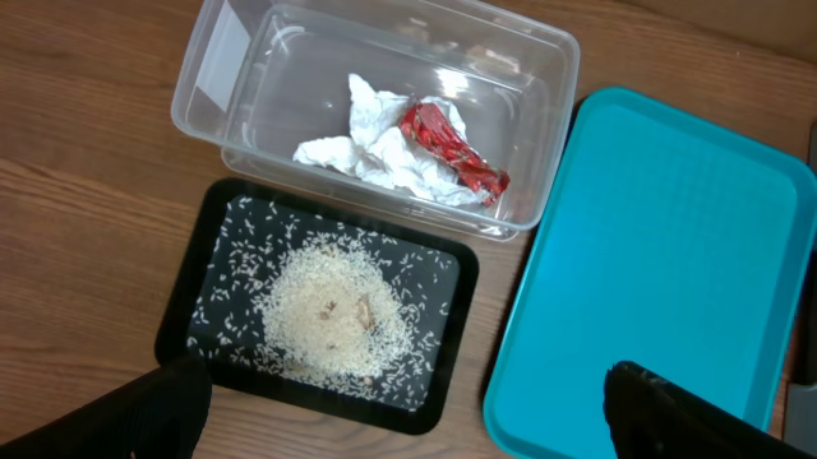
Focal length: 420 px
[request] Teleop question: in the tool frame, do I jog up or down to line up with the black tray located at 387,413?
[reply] Down
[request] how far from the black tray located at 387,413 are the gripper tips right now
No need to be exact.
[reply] About 36 cm
